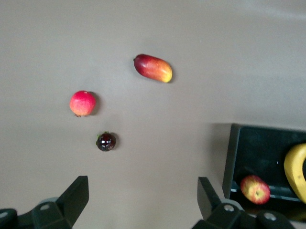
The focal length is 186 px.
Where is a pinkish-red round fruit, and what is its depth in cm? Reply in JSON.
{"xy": [83, 102], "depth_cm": 55.5}
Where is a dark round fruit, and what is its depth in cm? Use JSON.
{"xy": [106, 142], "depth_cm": 58.2}
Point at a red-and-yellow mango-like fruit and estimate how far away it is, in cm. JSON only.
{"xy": [153, 68], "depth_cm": 52.8}
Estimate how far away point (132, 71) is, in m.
0.592
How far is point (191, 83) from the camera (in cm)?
57.2
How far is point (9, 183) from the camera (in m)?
0.702
